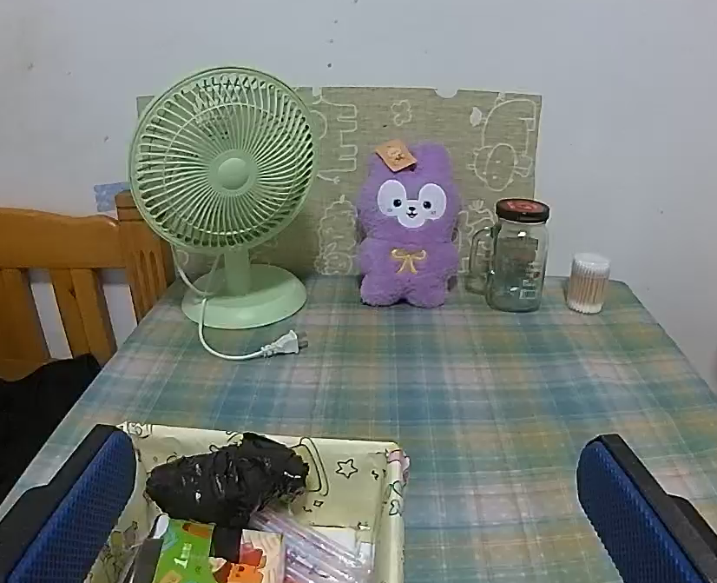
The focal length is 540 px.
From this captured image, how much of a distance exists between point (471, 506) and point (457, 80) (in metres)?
0.551

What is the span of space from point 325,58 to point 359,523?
1.932 feet

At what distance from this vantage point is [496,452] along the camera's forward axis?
1.490ft

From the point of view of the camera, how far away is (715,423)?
457 millimetres

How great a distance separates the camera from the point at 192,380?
1.840 ft

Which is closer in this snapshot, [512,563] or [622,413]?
[512,563]

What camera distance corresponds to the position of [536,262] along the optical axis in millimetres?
677

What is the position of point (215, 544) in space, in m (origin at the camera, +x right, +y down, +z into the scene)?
(-0.081, 0.145, 0.274)

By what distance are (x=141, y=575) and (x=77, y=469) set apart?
0.834ft

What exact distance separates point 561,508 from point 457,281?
44.6cm

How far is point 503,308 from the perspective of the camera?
70.5cm

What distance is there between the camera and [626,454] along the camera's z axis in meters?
0.093

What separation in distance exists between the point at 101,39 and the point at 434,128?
20.37 inches

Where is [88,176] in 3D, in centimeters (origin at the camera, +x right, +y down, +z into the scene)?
(-43.0, -18.0, 76.0)

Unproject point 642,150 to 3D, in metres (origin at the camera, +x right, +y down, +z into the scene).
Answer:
(0.434, -0.212, 0.713)

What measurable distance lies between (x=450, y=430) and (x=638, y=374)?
247mm

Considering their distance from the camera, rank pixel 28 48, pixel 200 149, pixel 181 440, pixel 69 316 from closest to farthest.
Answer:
1. pixel 181 440
2. pixel 200 149
3. pixel 28 48
4. pixel 69 316

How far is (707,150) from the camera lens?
70.3cm

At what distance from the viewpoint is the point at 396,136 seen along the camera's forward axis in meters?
0.730

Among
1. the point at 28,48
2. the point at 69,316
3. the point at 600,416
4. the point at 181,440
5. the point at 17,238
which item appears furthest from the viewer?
the point at 69,316

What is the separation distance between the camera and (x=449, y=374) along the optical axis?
56.9 cm

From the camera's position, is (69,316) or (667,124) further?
(69,316)

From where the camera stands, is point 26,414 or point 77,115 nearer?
point 77,115
